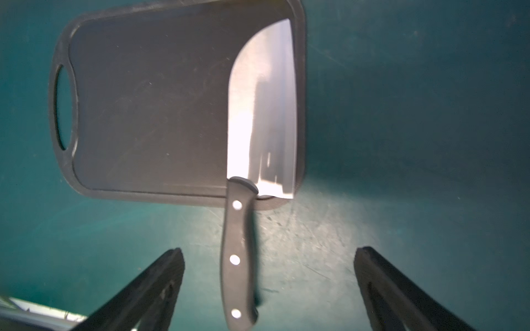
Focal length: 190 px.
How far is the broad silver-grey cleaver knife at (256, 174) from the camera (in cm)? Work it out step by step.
Physical size ≈ 6.9 cm
Edges: (227, 173), (294, 176)
Size in the image = √((294 - 227)² + (176 - 173)²) = 67 px
Distance from the camera = focal length · physical size / size in the image = 190 · 6.9 / 67 = 19.6 cm
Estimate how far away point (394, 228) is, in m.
0.166
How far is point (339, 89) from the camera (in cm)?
17.3
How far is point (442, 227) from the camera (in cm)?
15.9
